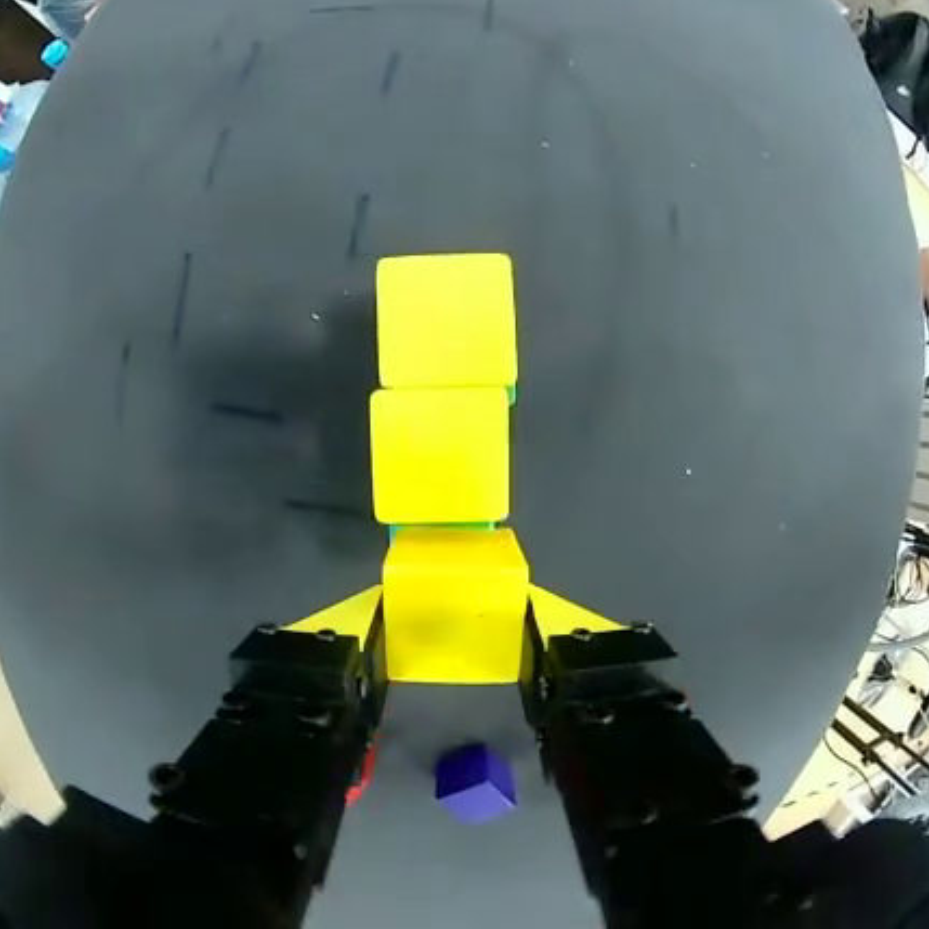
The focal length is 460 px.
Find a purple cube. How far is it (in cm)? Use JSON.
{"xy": [477, 793], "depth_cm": 16.6}
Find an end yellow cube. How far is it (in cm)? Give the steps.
Location: (438, 440)
Endpoints: (373, 455), (507, 455)
Apparent size = 507 - 373 = 134 px
Actual size ~ 2.9 cm
Depth = focal length * actual size / apparent size = 460 * 2.9 / 134 = 10.0 cm
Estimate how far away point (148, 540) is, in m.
0.190
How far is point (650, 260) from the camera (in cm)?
18.5
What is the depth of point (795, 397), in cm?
18.8
